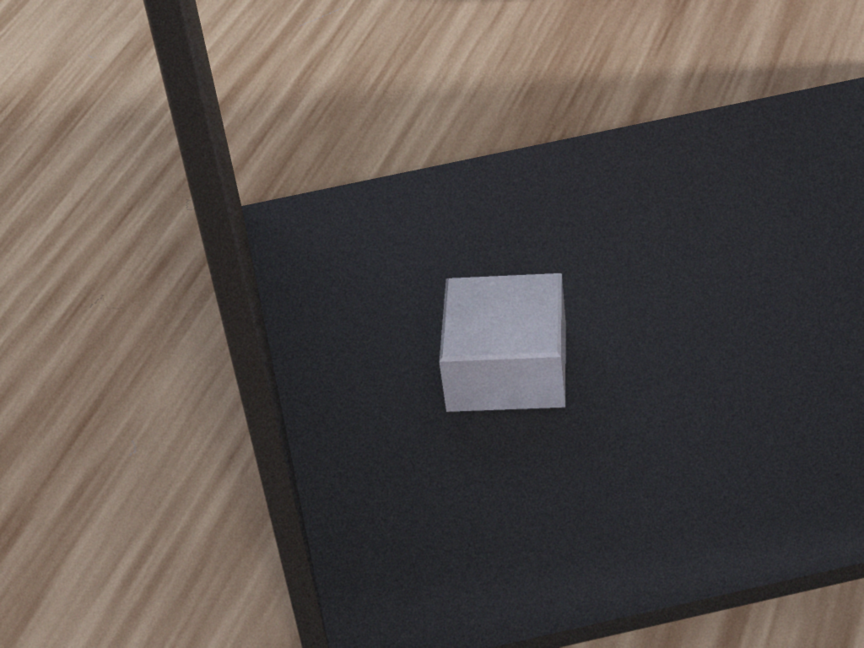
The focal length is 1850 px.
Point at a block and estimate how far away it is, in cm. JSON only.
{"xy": [504, 342], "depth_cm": 43.1}
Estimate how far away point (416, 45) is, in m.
0.572
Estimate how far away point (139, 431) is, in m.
0.455
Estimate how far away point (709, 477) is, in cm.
41.6
